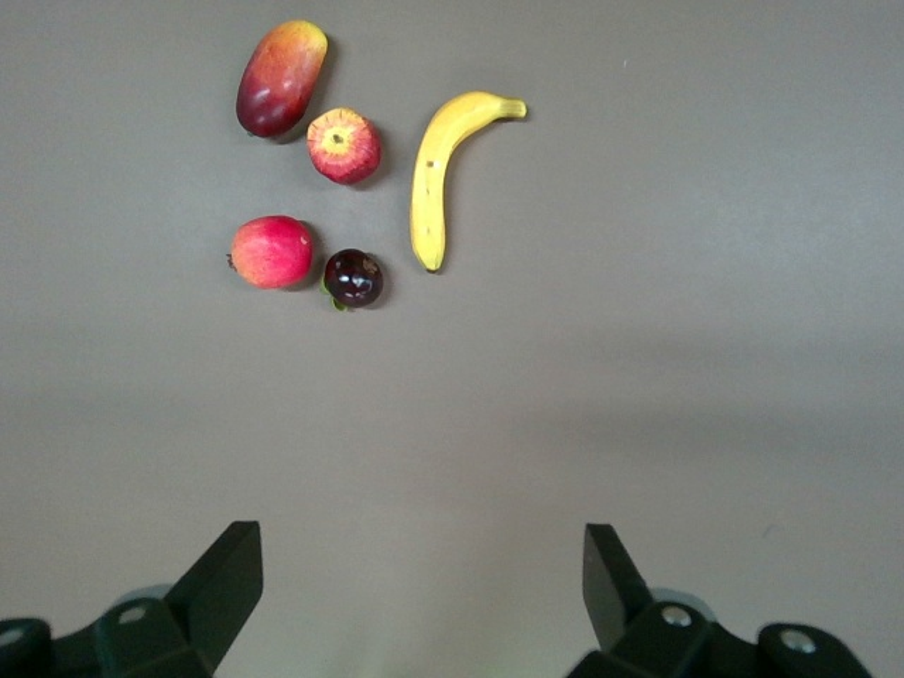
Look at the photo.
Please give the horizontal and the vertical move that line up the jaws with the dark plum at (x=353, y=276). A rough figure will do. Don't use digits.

left: four inches / up: four inches

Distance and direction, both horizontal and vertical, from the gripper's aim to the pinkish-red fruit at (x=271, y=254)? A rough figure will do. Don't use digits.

left: seven inches / up: five inches

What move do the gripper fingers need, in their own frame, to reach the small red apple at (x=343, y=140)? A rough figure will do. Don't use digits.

left: four inches / up: nine inches / forward: fifteen inches

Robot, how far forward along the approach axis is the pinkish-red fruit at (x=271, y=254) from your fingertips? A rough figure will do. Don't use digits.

fifteen inches

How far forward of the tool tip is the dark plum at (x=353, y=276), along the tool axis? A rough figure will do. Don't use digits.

fifteen inches

